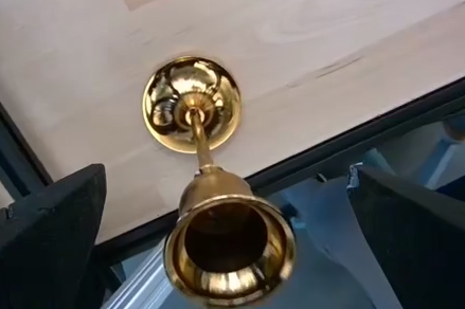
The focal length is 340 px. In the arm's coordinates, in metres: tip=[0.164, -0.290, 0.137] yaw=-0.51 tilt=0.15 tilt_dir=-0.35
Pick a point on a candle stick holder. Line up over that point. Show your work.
Candle stick holder: at (195, 119)
Going straight down, the gripper lands at: (226, 180)
Gap right in the picture ≈ 0.005 m (measured parallel to the ground, though from here the point appears left of the landing spot)
Gap up in the picture ≈ -0.012 m (measured parallel to the ground, though from here the point appears above the landing spot)
Picture right, in the arm's axes = (cos(yaw), sin(yaw)) = (cos(-0.51), sin(-0.51)) = (0.873, -0.488)
Picture up, in the arm's axes = (-sin(yaw), cos(yaw)) = (0.488, 0.873)
Move = gap right × picture right + gap up × picture up = 0.005 × (0.873, -0.488) + (-0.012) × (0.488, 0.873) = (-0.001, -0.013) m
Goal = tip + move = (0.164, -0.290) + (-0.001, -0.013) = (0.163, -0.303) m
Length of the move = √((-0.001)² + (-0.013)²) = 0.013 m
Lined up already (within 0.02 m)? 0.013 < 0.02, so yes
